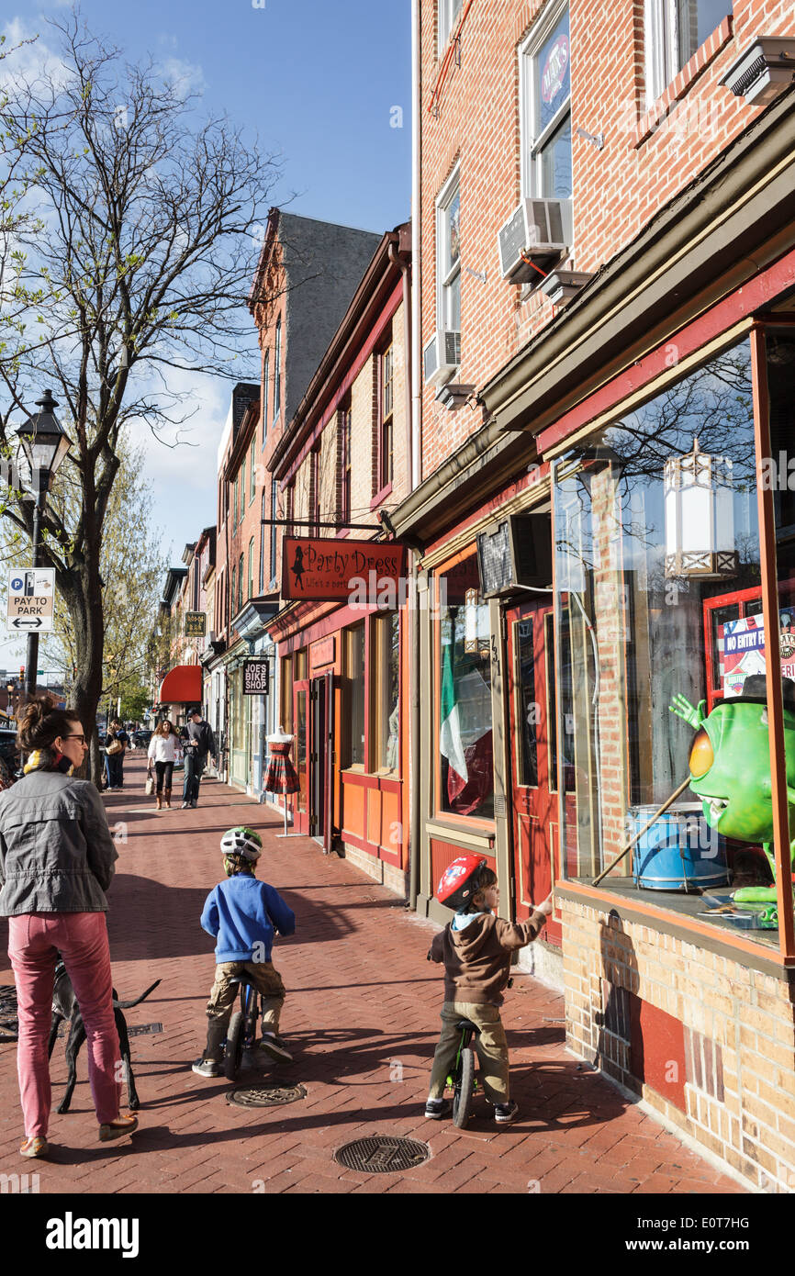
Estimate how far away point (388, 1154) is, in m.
4.148
